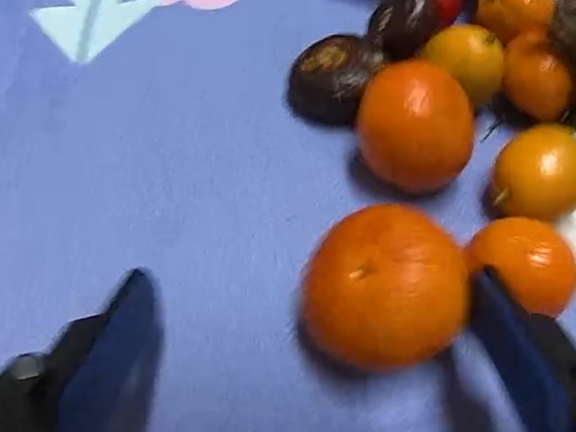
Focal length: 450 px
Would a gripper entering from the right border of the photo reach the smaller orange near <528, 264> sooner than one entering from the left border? Yes
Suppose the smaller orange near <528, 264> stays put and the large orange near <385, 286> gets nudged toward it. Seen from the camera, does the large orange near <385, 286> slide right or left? Right
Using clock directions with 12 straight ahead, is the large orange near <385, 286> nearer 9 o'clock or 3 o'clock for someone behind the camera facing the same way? 3 o'clock
